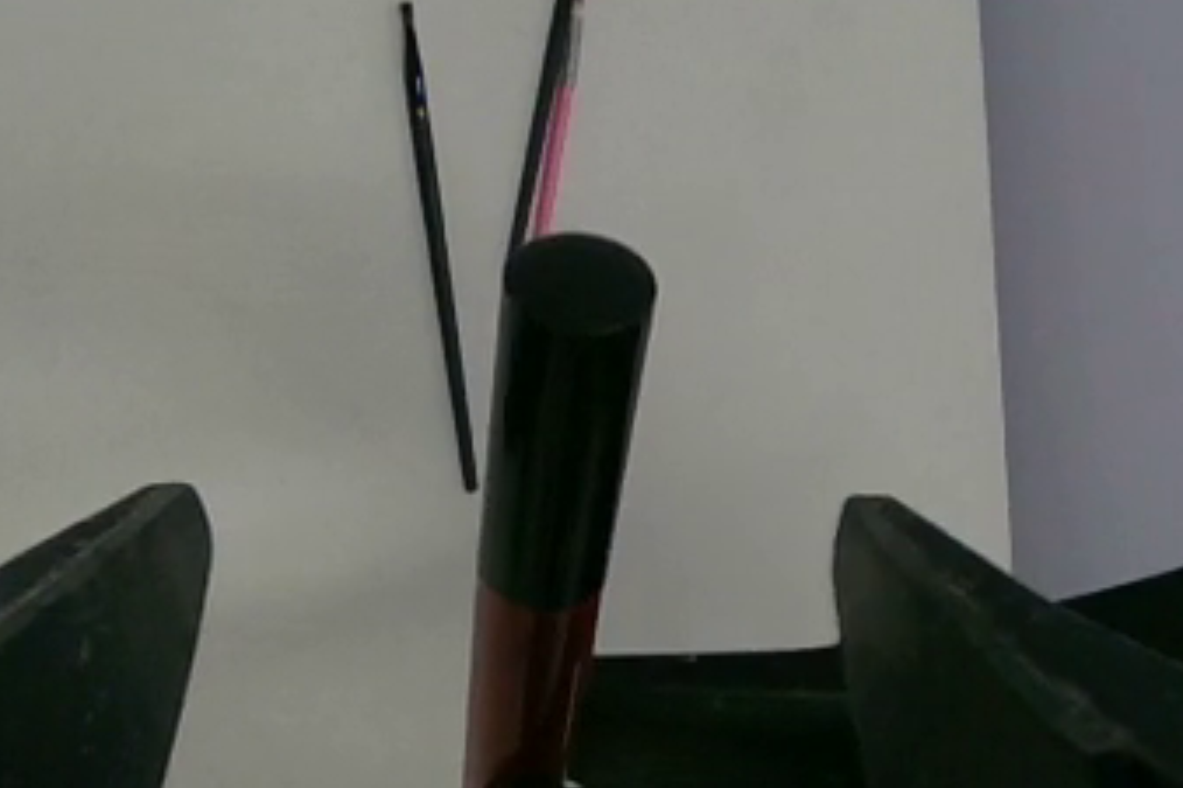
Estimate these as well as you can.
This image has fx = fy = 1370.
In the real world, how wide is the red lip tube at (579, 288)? Roughly 1.2 centimeters
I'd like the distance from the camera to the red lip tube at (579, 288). Roughly 11.0 centimeters
